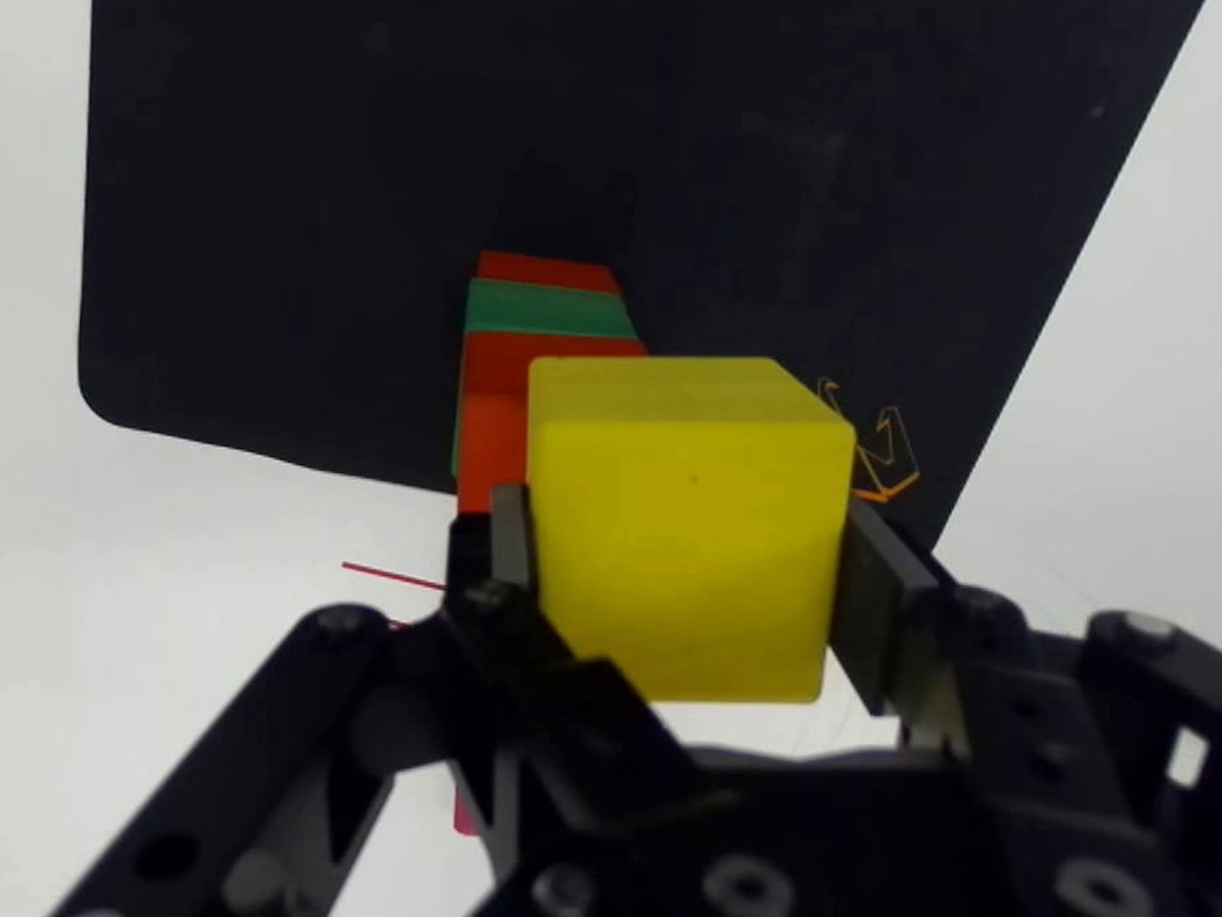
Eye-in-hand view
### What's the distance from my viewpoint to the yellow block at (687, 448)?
6.0 inches.

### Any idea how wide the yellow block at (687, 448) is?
1.9 inches.

